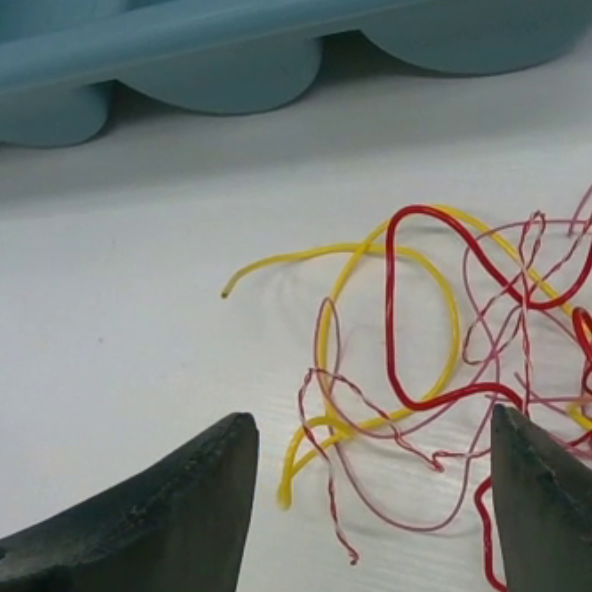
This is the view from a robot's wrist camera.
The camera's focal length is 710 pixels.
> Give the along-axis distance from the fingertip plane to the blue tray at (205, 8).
16.7 centimetres
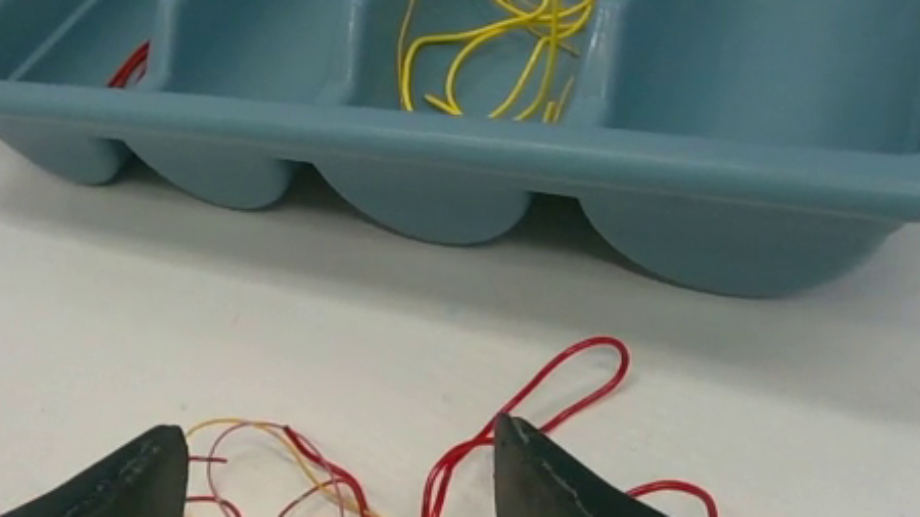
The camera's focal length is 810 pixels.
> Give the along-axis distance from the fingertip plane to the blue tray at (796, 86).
22.9 centimetres
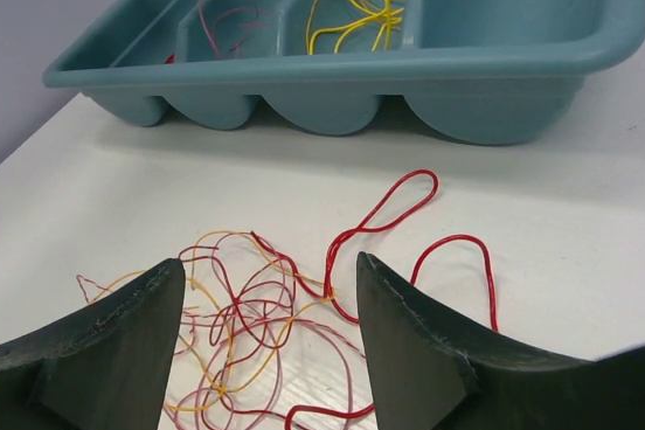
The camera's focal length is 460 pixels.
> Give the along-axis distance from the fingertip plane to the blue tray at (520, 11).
29.3 centimetres
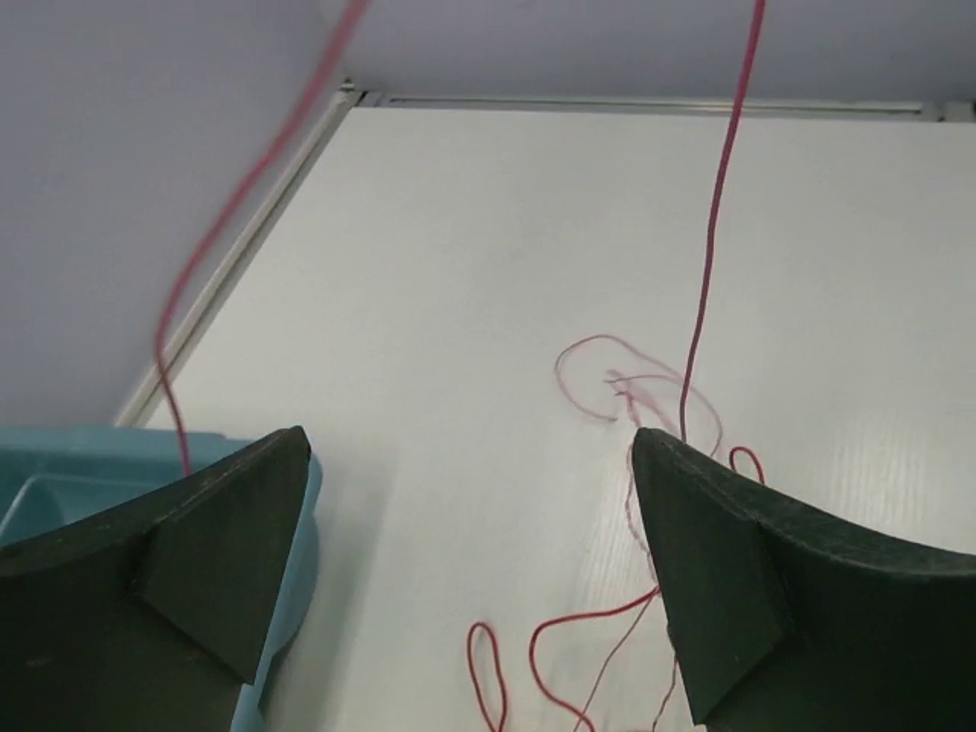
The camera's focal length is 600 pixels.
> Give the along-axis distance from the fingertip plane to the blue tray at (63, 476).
14.3 centimetres
